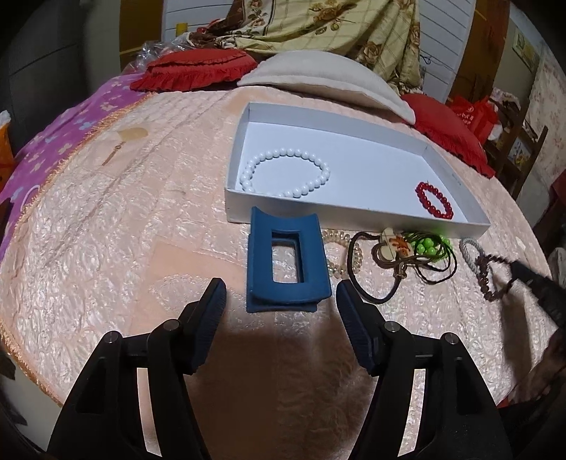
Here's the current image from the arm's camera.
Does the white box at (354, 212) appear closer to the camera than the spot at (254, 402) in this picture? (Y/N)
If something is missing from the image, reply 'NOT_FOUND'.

N

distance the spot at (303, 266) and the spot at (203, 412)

0.108m

